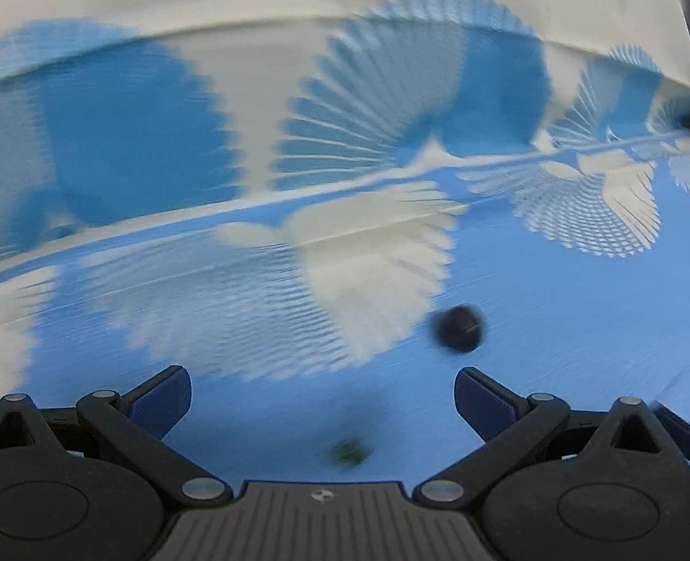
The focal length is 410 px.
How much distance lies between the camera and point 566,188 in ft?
1.10

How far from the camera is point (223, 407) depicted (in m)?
0.20

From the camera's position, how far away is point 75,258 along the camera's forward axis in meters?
0.23

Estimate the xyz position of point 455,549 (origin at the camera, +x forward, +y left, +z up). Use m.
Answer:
(0.047, -0.016, -0.038)

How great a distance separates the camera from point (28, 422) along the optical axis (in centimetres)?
6.8

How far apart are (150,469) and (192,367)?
156 mm

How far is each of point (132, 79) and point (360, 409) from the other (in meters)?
0.23

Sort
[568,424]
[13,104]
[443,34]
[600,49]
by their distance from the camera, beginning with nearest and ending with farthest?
[568,424]
[13,104]
[443,34]
[600,49]

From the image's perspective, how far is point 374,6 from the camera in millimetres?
226

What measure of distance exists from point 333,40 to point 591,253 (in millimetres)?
256

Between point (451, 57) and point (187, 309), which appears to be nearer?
point (187, 309)

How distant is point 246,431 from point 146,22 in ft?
0.76

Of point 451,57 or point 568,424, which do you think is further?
point 451,57

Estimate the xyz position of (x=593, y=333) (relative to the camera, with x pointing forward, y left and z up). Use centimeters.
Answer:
(24.5, -17.4, -3.8)

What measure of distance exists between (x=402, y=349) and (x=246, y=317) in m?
0.09

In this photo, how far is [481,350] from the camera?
232 mm

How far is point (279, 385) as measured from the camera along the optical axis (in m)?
0.21

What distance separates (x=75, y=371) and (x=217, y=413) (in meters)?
0.09

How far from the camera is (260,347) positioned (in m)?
0.22

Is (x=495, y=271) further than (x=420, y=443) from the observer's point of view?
Yes

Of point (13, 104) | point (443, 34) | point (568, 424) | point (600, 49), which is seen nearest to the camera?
point (568, 424)

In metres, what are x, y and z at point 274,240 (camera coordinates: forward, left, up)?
(0.264, 0.046, 0.026)

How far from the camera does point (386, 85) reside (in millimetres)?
268
